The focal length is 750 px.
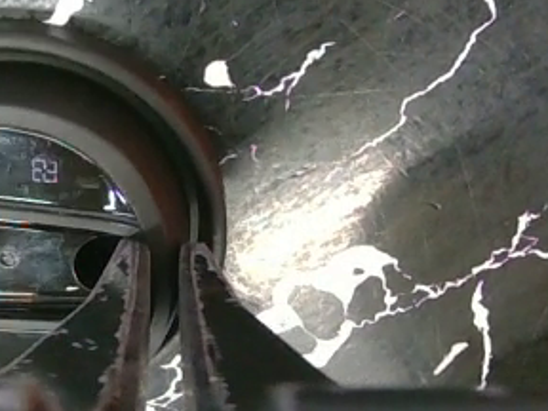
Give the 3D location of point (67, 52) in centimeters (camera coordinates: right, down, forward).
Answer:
(-3.9, -2.9, 13.6)

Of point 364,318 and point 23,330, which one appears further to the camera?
point 364,318

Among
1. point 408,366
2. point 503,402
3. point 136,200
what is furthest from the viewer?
point 408,366

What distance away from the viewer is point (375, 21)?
0.148 m

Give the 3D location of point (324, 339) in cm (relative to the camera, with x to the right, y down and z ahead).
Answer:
(1.1, 3.2, 18.3)

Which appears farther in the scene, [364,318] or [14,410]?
[364,318]

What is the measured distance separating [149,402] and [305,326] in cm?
4.4

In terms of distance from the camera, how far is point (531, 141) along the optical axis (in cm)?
16.4

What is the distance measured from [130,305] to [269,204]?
61mm

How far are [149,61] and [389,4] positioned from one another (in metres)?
0.048

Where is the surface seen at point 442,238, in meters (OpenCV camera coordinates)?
(0.037, 0.007, 0.173)

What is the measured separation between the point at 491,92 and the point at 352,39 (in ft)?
0.103

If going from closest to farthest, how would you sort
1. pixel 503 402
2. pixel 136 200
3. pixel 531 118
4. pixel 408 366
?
1. pixel 503 402
2. pixel 136 200
3. pixel 531 118
4. pixel 408 366

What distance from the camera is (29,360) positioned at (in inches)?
3.38

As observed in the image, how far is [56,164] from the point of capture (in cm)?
13.1

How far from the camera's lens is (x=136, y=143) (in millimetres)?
138

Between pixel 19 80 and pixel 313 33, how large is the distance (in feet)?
0.189

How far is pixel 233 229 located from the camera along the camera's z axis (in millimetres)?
166

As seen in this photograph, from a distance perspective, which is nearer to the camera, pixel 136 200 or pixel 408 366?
pixel 136 200

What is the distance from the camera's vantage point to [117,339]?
94mm

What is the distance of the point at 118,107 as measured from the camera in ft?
0.457

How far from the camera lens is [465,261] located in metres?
0.176
